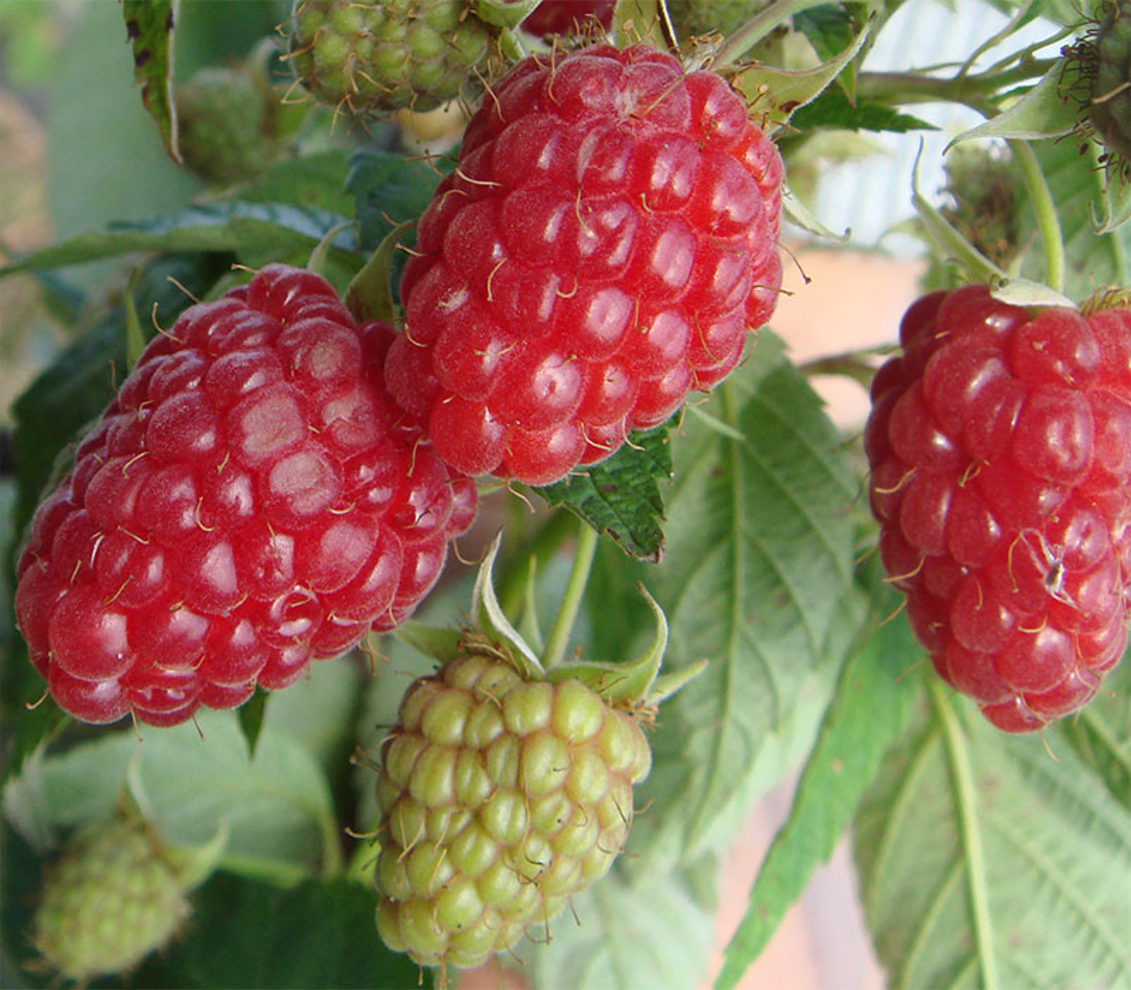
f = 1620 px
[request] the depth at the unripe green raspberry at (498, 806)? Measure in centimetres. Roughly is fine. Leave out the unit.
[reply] 9
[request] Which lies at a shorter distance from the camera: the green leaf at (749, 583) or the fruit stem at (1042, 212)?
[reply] fruit stem
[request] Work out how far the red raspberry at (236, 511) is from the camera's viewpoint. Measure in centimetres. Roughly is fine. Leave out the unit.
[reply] 9
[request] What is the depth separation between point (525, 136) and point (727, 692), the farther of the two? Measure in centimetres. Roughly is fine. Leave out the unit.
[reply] 4
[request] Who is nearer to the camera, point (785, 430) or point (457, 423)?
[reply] point (457, 423)
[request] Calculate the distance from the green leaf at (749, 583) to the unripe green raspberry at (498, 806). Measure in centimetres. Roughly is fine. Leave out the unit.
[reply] 4
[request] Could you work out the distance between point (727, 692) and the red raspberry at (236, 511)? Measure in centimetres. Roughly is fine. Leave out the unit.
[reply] 5
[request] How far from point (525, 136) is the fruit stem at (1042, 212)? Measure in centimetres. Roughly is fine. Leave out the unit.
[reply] 4
